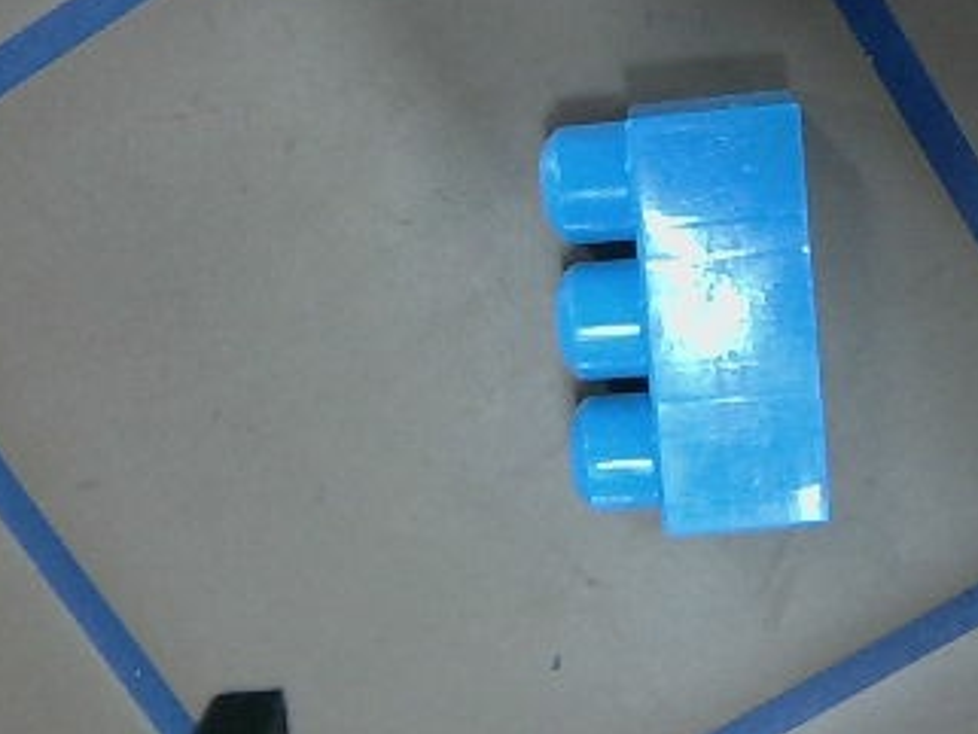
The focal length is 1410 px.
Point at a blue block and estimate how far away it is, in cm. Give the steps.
Position in the image: (696, 181)
Edges: (668, 104), (701, 532)
Apparent size = √((701 - 668)² + (532 - 104)²) = 429 px
Actual size ≈ 8.8 cm
Depth = focal length · actual size / apparent size = 1410 · 8.8 / 429 = 28.9 cm
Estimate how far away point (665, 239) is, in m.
0.277
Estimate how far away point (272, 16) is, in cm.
29.2
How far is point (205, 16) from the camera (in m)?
0.293
